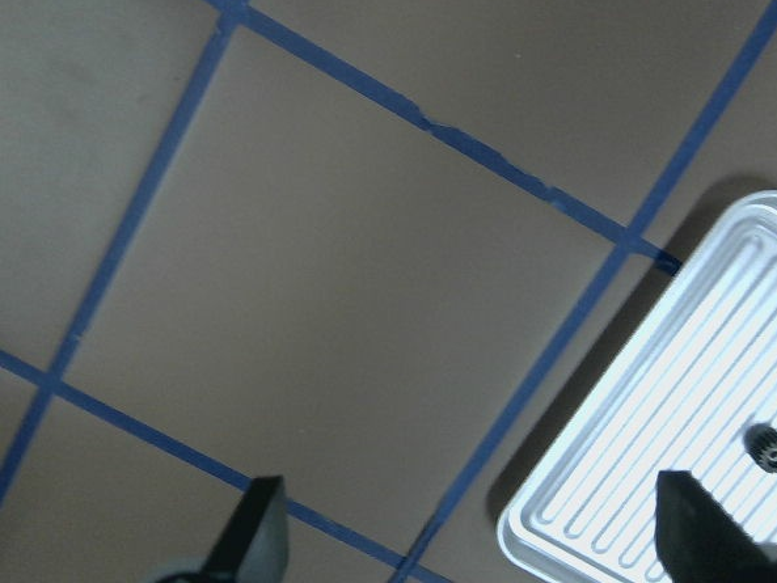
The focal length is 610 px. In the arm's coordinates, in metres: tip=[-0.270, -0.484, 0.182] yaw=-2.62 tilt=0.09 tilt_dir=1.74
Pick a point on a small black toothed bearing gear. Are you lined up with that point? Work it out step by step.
Small black toothed bearing gear: at (773, 452)
Where the gripper would land: (454, 313)
Error right in the image ≈ 0.186 m
Error up in the image ≈ -0.085 m
Image right, in the arm's axes = (cos(yaw), sin(yaw)) = (cos(-2.62), sin(-2.62)) = (-0.867, -0.498)
Image up, in the arm's axes = (-sin(yaw), cos(yaw)) = (0.498, -0.867)
Move = error right × image right + error up × image up = 0.186 × (-0.867, -0.498) + (-0.085) × (0.498, -0.867) = (-0.204, -0.019) m
New position = tip + move = (-0.270, -0.484) + (-0.204, -0.019) = (-0.474, -0.503) m
Length of the move = √((-0.204)² + (-0.019)²) = 0.205 m
Lined up (within 0.02 m)? 0.205 ≥ 0.02, so no
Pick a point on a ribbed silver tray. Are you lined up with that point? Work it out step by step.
Ribbed silver tray: at (735, 350)
Where the gripper would land: (454, 313)
Error right in the image ≈ 0.160 m
Error up in the image ≈ -0.023 m
Image right, in the arm's axes = (cos(yaw), sin(yaw)) = (cos(-2.62), sin(-2.62)) = (-0.867, -0.498)
Image up, in the arm's axes = (-sin(yaw), cos(yaw)) = (0.498, -0.867)
Move = error right × image right + error up × image up = 0.160 × (-0.867, -0.498) + (-0.023) × (0.498, -0.867) = (-0.150, -0.060) m
New position = tip + move = (-0.270, -0.484) + (-0.150, -0.060) = (-0.420, -0.544) m
Length of the move = √((-0.150)² + (-0.060)²) = 0.162 m
Lined up (within 0.02 m)? 0.162 ≥ 0.02, so no
